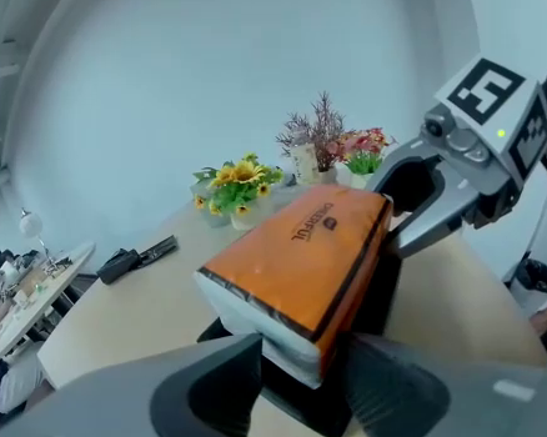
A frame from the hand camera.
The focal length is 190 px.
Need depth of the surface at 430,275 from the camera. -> 22.0 cm, roughly.
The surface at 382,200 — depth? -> Close to 14.6 cm.
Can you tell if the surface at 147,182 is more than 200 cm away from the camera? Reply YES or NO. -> NO
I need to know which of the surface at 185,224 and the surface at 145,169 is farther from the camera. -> the surface at 145,169
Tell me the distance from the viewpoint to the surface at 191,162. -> About 112.5 cm.
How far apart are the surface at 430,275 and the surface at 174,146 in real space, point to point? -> About 132.9 cm apart.
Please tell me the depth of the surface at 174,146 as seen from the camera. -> The camera is 109.8 cm from the surface at 174,146.
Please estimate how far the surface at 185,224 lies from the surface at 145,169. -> approx 84.6 cm
